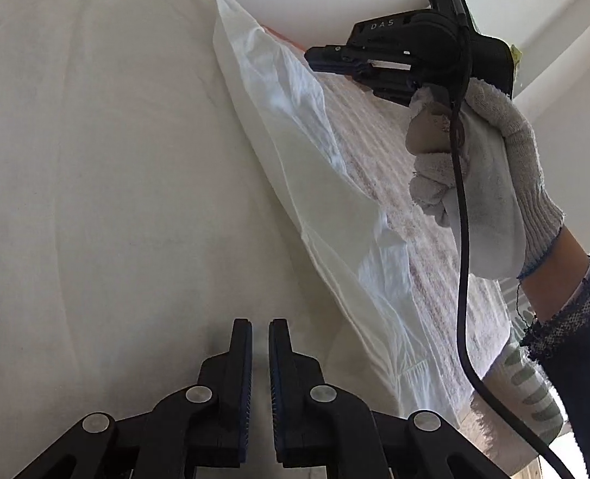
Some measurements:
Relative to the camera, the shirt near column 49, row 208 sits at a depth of 11 centimetres.
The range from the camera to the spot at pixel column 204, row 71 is 24 centimetres.
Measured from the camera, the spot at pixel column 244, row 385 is 9 centimetres away.
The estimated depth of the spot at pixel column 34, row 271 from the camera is 10 centimetres.
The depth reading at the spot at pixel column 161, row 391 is 11 centimetres.
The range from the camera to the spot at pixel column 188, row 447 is 6 centimetres.
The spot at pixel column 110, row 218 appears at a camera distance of 13 centimetres.
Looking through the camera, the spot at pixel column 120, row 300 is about 11 centimetres away.
